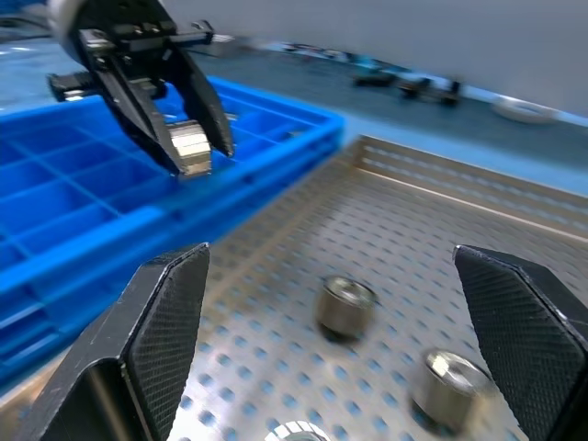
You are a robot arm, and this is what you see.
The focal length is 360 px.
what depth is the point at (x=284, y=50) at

93.8 cm

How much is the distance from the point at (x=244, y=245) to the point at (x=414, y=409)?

14.7 cm

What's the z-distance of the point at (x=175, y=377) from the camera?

7.3 cm

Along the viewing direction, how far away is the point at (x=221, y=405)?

17.9 cm

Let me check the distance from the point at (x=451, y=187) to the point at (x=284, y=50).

72.1 cm

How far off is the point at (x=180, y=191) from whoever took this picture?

24.1 cm

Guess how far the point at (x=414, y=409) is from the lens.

18.7 cm

